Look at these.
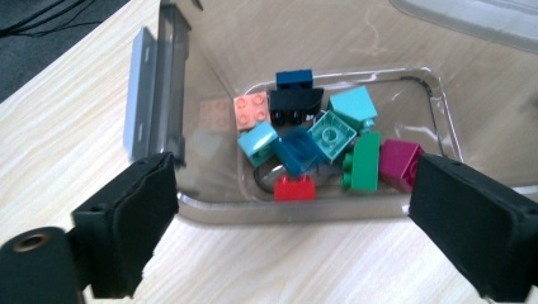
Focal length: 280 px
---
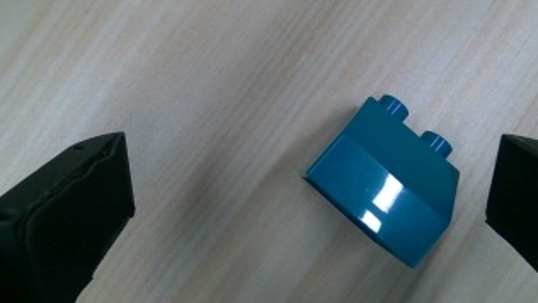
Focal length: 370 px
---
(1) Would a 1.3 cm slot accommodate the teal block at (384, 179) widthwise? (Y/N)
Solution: N.
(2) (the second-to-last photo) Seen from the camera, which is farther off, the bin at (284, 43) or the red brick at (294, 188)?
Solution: The more distant is the bin.
